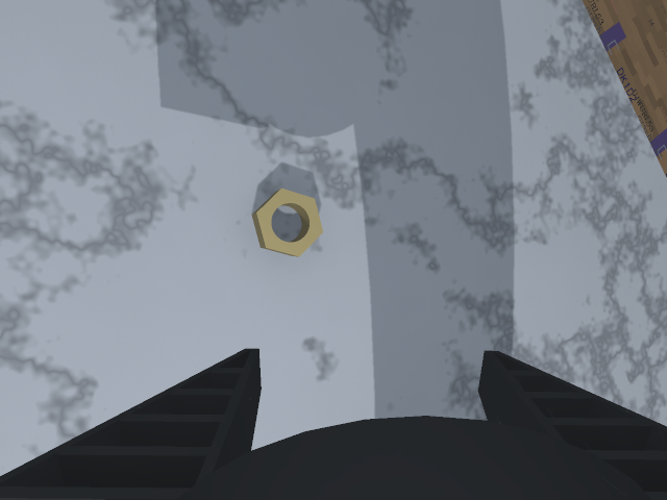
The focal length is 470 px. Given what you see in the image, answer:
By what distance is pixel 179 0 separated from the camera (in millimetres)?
196

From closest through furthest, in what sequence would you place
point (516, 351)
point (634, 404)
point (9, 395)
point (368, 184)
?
point (9, 395), point (368, 184), point (516, 351), point (634, 404)

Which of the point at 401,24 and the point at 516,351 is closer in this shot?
the point at 401,24

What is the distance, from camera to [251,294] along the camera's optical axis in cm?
20.6

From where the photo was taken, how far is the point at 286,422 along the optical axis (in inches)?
8.31

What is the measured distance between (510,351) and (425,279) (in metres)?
0.064

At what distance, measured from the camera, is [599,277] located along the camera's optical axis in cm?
26.8

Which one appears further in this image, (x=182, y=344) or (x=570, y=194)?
(x=570, y=194)

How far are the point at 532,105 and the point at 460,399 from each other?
0.160m

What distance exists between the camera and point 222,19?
20.1 cm

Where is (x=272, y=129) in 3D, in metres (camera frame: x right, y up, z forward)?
(-0.027, 0.053, 0.208)

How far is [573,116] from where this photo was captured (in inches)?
10.30

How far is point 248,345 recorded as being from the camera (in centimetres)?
20.6

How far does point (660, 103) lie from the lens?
1.562m

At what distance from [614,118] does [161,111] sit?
0.806 feet

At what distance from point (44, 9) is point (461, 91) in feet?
0.607

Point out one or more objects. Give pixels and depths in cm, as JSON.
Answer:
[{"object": "nut", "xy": [306, 218], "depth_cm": 20.3}]

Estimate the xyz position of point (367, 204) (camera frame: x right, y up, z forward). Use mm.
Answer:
(16, 21, 223)
